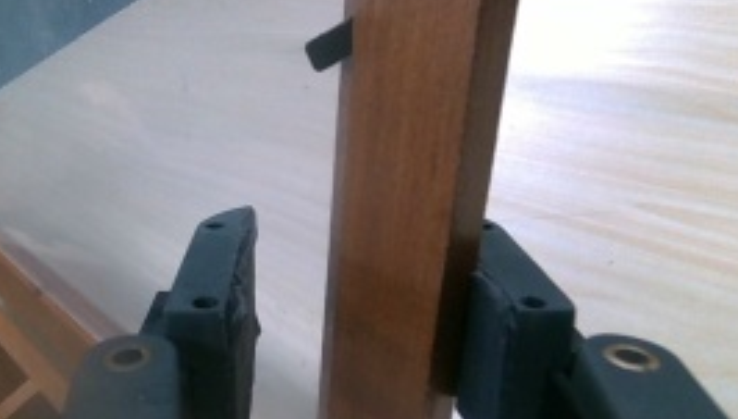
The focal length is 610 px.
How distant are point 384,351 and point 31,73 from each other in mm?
157

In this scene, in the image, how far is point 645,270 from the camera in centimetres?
22.5

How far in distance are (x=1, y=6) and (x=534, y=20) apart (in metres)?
0.293

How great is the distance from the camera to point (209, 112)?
0.352 ft

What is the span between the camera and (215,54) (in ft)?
0.329

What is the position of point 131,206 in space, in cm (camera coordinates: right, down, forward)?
(-6.3, -0.1, 15.3)

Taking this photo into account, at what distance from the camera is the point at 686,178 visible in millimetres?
254

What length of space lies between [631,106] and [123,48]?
9.34 inches

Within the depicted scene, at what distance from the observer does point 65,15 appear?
159mm

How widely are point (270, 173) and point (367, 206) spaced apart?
21 millimetres

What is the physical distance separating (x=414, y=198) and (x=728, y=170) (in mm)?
220

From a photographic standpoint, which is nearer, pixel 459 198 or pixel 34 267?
pixel 459 198

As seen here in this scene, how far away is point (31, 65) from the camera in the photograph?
0.178 metres

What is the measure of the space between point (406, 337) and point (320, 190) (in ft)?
0.079

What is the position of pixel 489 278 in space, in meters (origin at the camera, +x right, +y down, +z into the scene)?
(0.015, 0.009, 0.081)

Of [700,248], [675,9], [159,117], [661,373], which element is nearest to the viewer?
[661,373]

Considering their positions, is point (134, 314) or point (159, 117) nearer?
point (159, 117)

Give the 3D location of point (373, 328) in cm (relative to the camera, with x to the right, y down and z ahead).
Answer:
(0.0, 1.7, 8.5)

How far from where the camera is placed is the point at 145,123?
0.441 ft

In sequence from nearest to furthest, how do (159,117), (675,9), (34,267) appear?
(159,117) < (34,267) < (675,9)

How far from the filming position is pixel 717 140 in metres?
0.266

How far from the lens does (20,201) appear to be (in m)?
0.203

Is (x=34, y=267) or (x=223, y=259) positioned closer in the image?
(x=223, y=259)
